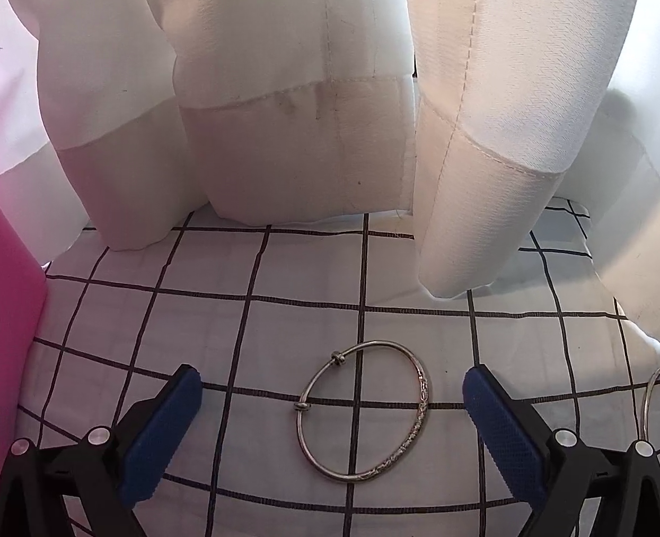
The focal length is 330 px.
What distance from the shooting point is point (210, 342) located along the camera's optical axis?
0.388ft

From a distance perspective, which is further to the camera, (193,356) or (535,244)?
(535,244)

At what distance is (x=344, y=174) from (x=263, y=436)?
0.104 metres

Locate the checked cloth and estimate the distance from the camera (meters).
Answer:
(248,358), 0.115 meters

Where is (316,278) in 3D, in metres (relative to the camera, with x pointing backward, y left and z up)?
(-0.136, 0.006, -0.004)

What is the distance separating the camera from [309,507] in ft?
0.275

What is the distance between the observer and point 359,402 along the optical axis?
105 millimetres

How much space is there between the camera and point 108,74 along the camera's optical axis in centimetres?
7.9

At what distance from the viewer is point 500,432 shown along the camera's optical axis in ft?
0.247

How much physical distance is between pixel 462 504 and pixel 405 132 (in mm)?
136

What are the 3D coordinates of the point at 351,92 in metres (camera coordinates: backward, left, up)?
(-0.101, -0.007, 0.061)

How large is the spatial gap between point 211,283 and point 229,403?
53 millimetres

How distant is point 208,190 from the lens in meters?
0.140

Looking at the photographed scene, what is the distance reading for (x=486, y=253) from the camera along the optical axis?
0.108m

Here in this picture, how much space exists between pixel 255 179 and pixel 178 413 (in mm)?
94

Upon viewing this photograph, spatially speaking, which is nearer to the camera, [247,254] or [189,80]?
[189,80]

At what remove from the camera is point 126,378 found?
0.352 feet

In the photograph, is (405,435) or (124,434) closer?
(124,434)
